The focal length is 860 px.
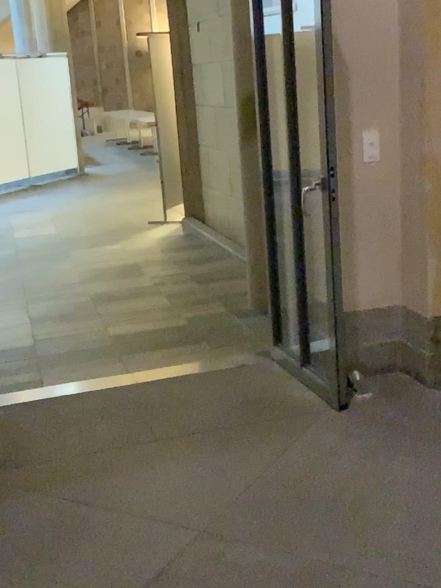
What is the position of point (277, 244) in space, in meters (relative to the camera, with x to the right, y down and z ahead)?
(0.30, -0.26, 4.57)

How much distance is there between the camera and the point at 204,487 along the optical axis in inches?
130

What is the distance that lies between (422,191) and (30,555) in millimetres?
2360

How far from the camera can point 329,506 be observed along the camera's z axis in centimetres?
308

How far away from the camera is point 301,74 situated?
4.03 m

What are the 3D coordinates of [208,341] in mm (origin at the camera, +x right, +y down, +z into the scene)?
(-67, 268, 4918)

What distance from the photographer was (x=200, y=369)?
14.8 feet

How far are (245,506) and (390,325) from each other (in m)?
1.55

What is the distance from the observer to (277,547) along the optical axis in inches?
113

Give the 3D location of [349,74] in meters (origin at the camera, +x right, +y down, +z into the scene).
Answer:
(0.60, -1.01, 3.94)

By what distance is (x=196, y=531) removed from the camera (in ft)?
9.83

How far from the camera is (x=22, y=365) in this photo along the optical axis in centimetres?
469

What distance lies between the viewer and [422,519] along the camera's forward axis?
2.95 m

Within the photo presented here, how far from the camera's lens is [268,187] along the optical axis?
4.59 m
